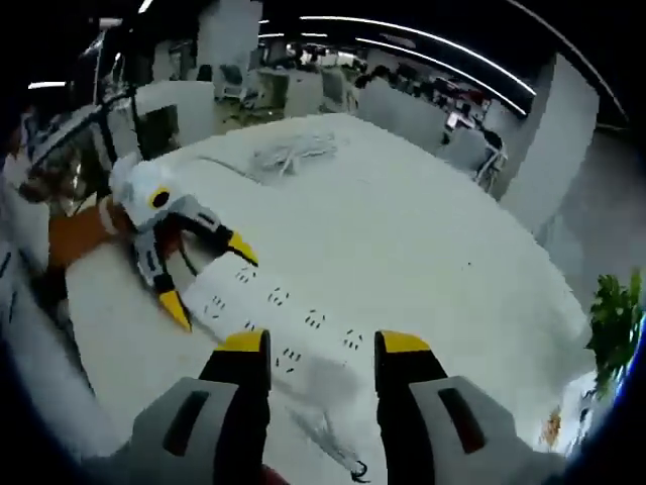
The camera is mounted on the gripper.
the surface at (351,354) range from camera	22.2 centimeters
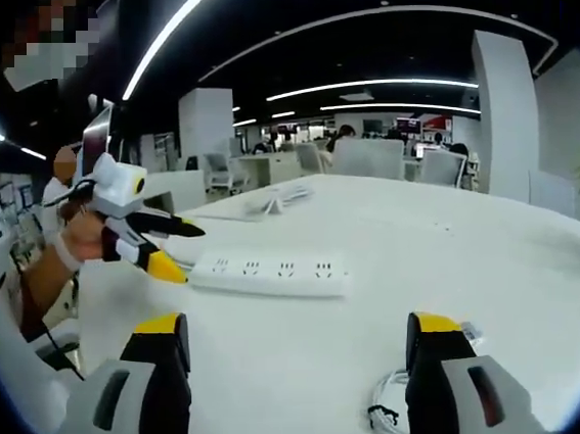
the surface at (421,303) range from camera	21.2 centimeters
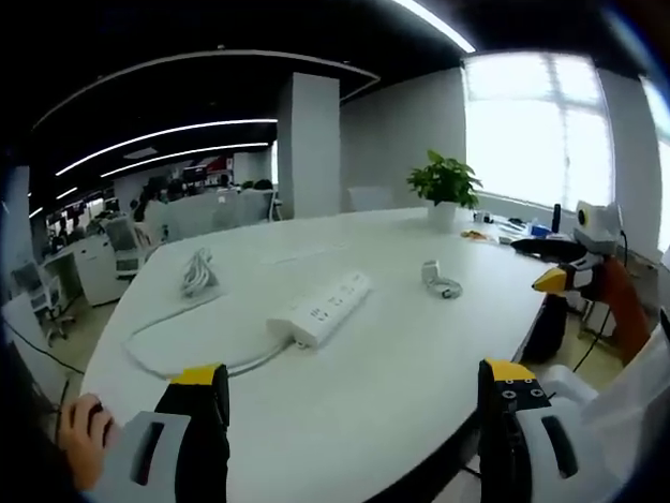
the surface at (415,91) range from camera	233.8 centimeters
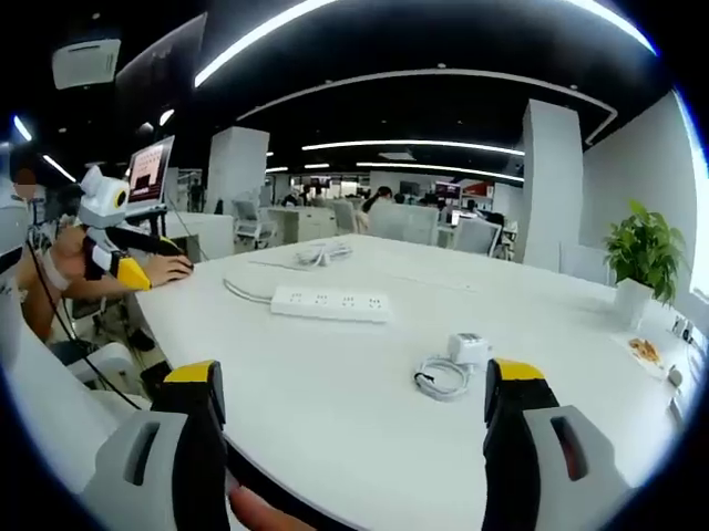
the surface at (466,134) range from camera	368.2 centimeters
